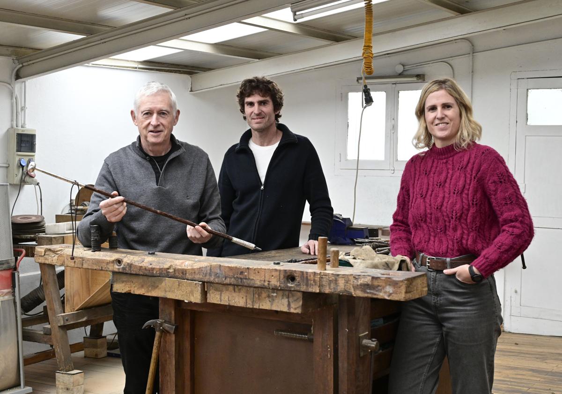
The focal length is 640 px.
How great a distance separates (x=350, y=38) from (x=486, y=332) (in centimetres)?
422

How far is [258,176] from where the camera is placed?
3.34m

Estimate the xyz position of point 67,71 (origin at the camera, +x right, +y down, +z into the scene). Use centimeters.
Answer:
(-193, -113, 577)

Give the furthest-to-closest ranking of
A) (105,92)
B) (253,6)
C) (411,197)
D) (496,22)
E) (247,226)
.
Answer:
(105,92), (496,22), (253,6), (247,226), (411,197)

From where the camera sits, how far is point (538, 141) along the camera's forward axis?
221 inches

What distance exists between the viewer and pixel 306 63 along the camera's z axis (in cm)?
611

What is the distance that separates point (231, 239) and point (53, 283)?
75.2 inches

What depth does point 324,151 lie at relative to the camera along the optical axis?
22.4 feet

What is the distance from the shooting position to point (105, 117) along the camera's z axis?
6137 mm

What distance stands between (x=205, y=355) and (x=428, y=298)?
0.89m

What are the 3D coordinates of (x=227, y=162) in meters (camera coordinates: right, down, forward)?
(-0.29, -0.18, 3.45)

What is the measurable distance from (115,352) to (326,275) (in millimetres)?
3540

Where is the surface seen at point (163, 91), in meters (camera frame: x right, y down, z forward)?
(-0.50, -0.45, 2.73)

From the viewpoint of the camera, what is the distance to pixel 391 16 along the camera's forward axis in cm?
540

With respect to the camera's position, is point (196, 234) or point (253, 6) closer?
point (196, 234)

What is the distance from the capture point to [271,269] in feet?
6.89

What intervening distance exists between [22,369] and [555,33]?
483 centimetres

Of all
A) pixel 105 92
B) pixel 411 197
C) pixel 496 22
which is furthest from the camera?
pixel 105 92

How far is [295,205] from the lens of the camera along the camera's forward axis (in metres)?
3.39

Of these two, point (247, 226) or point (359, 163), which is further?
point (359, 163)

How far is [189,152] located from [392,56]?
399 centimetres

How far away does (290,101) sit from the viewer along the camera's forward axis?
7.09 m

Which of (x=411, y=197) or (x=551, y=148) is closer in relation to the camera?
(x=411, y=197)
